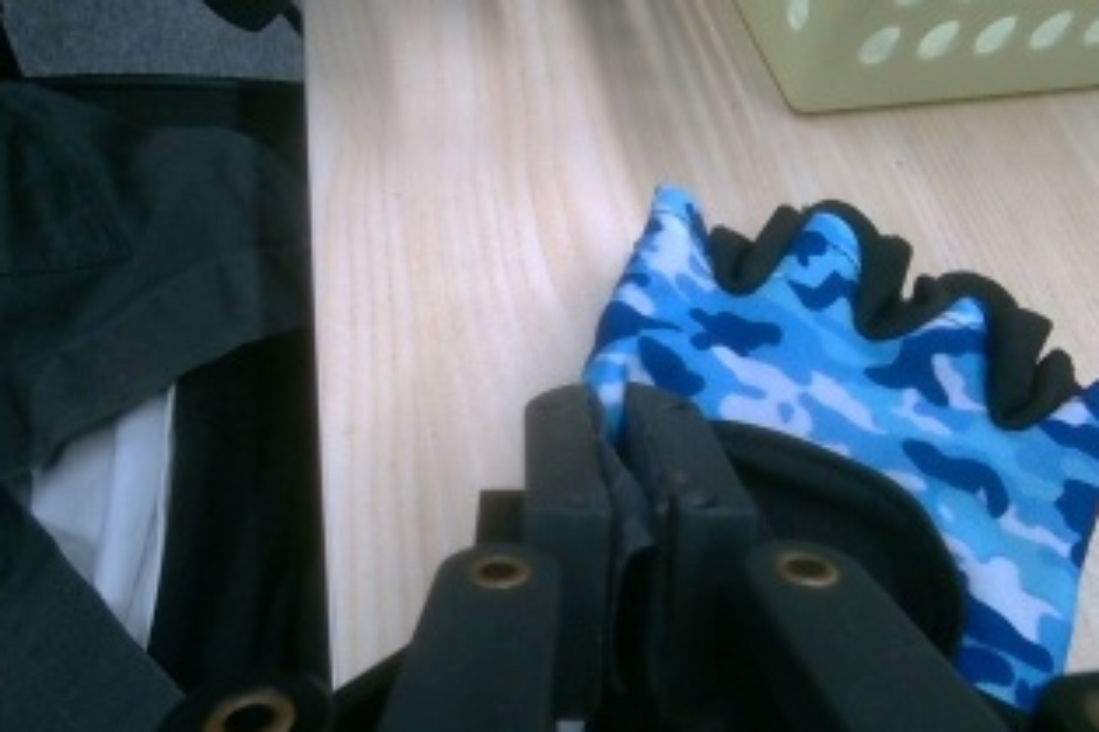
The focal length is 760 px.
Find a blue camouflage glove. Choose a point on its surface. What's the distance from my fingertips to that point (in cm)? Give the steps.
Where the fingertips would meet: at (594, 440), depth ~ 11.2 cm
Blue camouflage glove: at (768, 327), depth ~ 11.4 cm
Ahead = object depth - fingertip depth = 11.4 - 11.2 = 0.2 cm
Right of the fingertips ~ 2.6 cm
Down from the fingertips ~ -1.7 cm
Total distance = sqrt(ahead**2 + right**2 + down**2) = sqrt(0.2**2 + 2.6**2 + (-1.7)**2) = 3.1 cm
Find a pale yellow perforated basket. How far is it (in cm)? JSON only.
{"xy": [873, 40], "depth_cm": 17.0}
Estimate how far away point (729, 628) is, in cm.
7.1
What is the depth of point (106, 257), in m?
0.249
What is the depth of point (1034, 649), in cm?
9.0
